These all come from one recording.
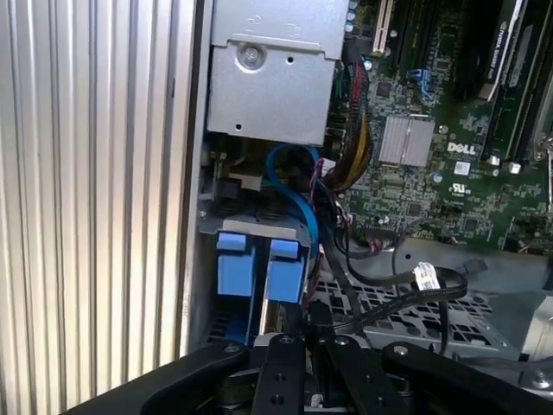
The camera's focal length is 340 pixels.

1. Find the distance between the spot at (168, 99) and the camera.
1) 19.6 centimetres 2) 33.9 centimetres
2
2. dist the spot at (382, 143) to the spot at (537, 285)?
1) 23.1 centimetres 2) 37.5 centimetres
1
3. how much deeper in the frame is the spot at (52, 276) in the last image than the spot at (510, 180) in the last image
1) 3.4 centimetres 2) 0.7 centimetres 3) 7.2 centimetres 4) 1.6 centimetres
3
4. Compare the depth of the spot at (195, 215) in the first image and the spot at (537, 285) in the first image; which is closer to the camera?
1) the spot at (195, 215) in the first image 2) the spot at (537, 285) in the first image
1
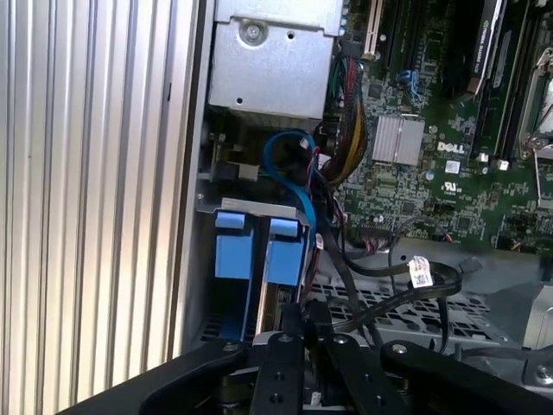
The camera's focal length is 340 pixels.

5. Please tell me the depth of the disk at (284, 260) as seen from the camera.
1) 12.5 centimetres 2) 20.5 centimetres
2
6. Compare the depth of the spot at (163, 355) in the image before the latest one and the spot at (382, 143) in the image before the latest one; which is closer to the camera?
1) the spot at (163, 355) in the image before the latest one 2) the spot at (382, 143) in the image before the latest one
2
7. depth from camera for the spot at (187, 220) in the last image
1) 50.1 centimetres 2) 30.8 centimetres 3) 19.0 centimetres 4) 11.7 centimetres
3
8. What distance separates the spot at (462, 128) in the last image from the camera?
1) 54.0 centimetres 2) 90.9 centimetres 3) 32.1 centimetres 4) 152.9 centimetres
3
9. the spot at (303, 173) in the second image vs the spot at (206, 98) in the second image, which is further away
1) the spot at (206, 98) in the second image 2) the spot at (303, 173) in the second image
2
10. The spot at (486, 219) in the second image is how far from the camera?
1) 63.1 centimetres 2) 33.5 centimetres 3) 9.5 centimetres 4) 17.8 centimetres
2
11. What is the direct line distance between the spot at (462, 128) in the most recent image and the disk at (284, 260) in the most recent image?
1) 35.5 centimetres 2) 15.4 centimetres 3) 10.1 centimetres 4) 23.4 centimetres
4
